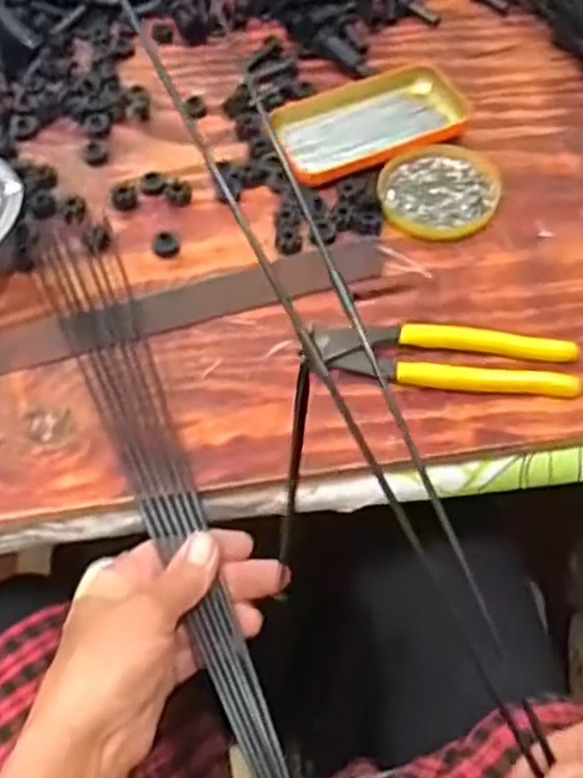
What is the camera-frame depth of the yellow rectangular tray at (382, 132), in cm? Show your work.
Edges: (283, 151), (457, 89)
Actual size across the line of sight: about 13.7 cm
Apparent size = sqrt((457 - 283)^2 + (151 - 89)^2) = 185 px
Focal length: about 790 px
Distance from the camera = focal length * actual size / apparent size = 790 * 13.7 / 185 = 58.5 cm
